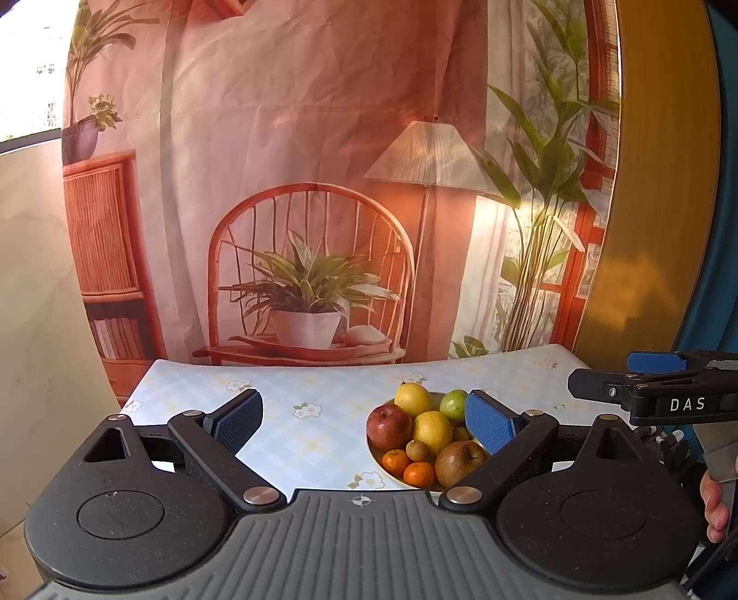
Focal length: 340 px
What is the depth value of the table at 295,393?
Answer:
Depth: 55.3 centimetres.
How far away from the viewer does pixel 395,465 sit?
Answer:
About 39.5 centimetres.
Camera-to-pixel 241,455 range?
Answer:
I'd say 42.0 centimetres.
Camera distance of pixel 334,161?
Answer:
The depth is 55.9 centimetres.
